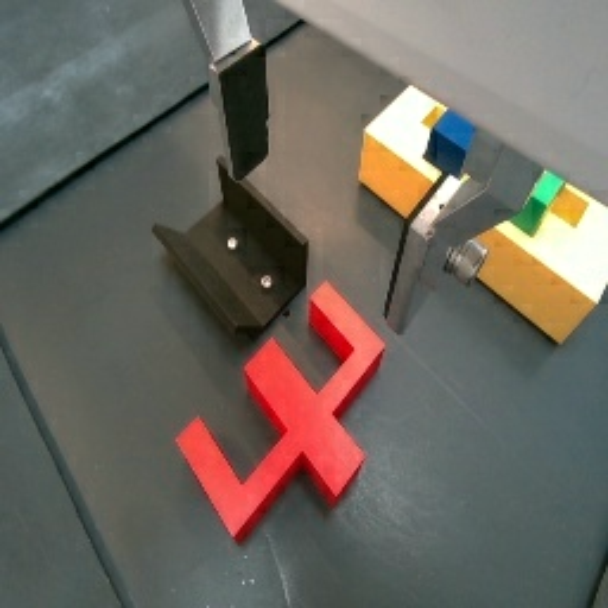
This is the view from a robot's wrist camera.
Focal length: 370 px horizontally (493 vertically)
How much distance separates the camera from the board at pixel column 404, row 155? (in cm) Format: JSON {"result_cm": 35.7}
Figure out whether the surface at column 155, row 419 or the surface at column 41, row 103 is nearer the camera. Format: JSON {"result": "surface at column 155, row 419"}
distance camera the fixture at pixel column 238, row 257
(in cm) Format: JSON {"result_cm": 36.5}
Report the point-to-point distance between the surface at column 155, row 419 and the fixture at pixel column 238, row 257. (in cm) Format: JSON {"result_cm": 13.5}
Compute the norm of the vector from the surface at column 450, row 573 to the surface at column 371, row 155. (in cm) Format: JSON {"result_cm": 28.8}
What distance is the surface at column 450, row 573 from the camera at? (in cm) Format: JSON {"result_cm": 25.6}
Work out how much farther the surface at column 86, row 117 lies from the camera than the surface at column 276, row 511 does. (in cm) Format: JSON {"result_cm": 14.5}
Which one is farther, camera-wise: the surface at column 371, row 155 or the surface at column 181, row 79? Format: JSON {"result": "surface at column 181, row 79"}
